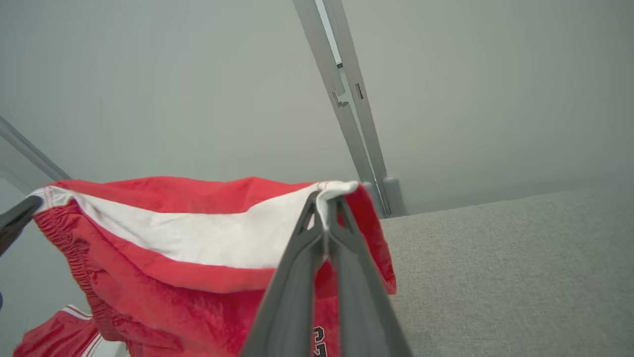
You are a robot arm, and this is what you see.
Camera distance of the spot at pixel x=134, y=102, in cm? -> The estimated depth of the spot at pixel x=134, y=102 from the camera is 63.1 centimeters.
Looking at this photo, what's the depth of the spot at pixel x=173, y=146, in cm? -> The camera is separated from the spot at pixel x=173, y=146 by 70.1 centimeters.
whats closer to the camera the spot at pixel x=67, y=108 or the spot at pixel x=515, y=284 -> Of the two, the spot at pixel x=67, y=108 and the spot at pixel x=515, y=284, the one nearest the camera is the spot at pixel x=515, y=284.
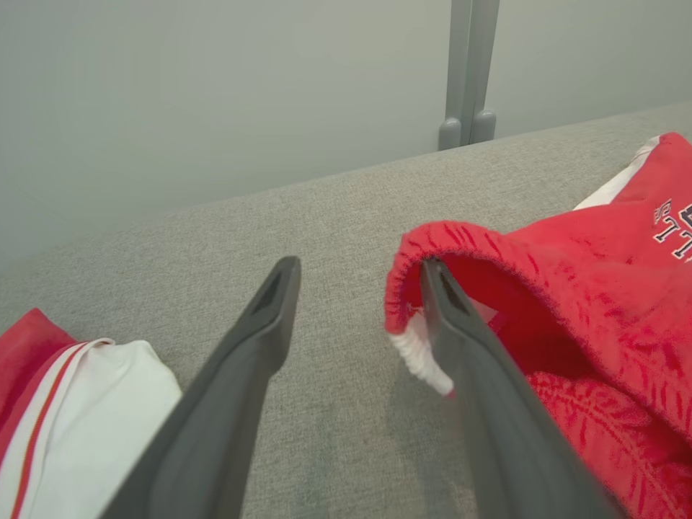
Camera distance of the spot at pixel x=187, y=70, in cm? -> The estimated depth of the spot at pixel x=187, y=70 from the camera is 48.0 centimeters.
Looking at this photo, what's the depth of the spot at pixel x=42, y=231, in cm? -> The camera is separated from the spot at pixel x=42, y=231 by 61.6 centimeters.
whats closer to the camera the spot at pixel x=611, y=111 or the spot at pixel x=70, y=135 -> Of the two, the spot at pixel x=611, y=111 and the spot at pixel x=70, y=135, the one nearest the camera is the spot at pixel x=70, y=135.
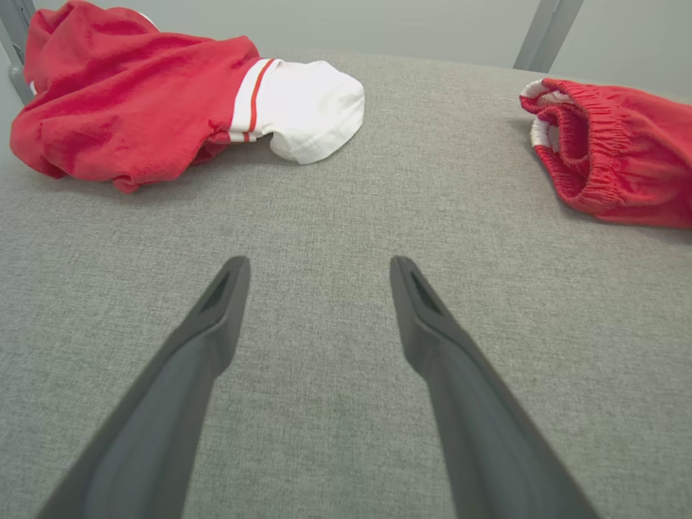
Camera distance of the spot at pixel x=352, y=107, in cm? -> The estimated depth of the spot at pixel x=352, y=107 from the camera is 26.8 centimeters.
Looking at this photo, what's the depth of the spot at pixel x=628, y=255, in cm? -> The camera is separated from the spot at pixel x=628, y=255 by 22.3 centimeters.
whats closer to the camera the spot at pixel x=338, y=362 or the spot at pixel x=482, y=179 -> Of the two, the spot at pixel x=338, y=362 and the spot at pixel x=482, y=179, the one nearest the camera is the spot at pixel x=338, y=362.
